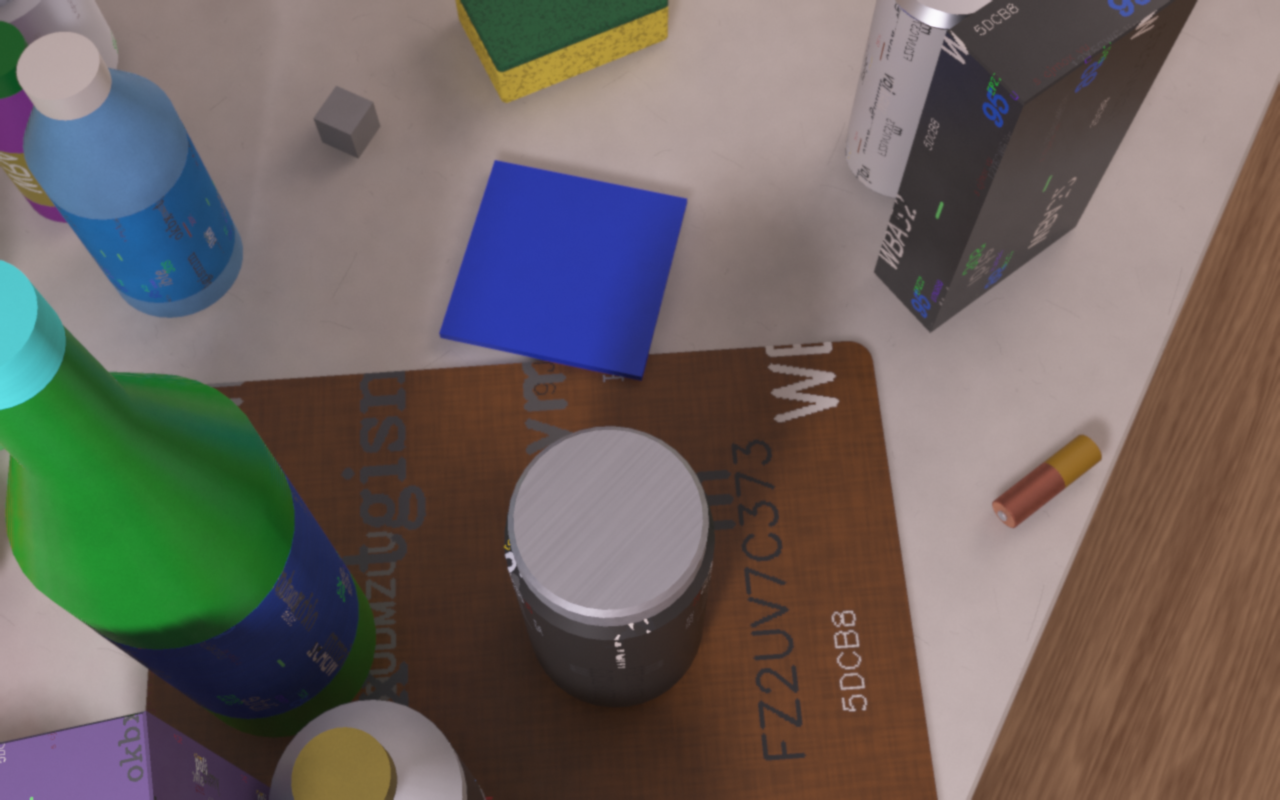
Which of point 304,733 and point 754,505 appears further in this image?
point 754,505

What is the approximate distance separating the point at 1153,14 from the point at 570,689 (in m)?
0.327

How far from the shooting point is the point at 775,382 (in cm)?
64.2

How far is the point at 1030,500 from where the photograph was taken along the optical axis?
60.9 centimetres

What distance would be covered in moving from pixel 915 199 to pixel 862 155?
0.254 ft

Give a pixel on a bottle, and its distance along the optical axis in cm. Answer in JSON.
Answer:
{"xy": [172, 530], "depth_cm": 39.7}

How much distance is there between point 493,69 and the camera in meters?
0.686

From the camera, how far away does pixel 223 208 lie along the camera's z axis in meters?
0.642

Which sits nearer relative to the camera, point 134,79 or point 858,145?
point 134,79

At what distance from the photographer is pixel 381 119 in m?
0.700

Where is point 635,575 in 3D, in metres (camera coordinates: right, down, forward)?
(-0.001, 0.056, 0.466)

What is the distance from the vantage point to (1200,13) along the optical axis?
72.2 centimetres

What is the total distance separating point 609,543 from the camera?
0.470 meters

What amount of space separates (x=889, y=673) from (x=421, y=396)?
23.2 cm

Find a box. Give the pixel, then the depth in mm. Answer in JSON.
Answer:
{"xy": [1016, 140], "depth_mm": 516}

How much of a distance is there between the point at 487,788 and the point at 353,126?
1.000ft

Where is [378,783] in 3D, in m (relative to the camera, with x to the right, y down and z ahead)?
(-0.079, 0.116, 0.441)

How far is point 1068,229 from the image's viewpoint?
0.669 meters

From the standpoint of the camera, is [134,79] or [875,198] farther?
[875,198]
